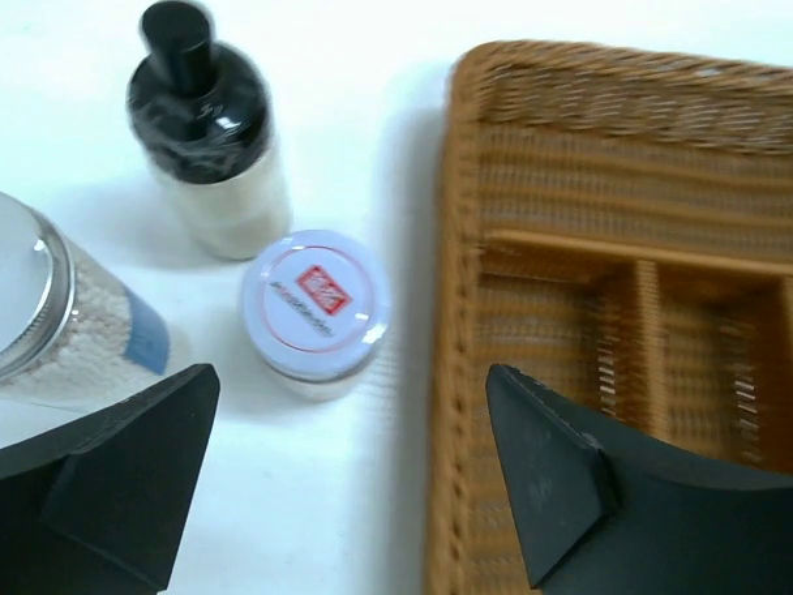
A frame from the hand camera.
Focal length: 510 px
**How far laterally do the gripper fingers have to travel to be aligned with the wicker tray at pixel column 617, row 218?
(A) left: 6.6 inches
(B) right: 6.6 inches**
B

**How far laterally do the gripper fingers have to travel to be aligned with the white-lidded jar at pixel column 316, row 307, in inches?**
left: 0.6 inches

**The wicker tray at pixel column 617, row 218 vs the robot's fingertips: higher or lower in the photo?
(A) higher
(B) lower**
A

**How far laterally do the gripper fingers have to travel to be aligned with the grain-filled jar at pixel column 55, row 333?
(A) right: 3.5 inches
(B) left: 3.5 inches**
B

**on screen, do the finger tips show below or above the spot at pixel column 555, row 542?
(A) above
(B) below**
A

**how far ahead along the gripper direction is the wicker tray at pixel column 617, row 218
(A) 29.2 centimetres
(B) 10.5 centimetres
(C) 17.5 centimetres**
C

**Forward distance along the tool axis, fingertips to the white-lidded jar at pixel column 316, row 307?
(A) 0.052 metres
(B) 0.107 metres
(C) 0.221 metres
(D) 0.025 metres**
A

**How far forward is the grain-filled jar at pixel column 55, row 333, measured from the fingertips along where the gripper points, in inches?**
0.4 inches

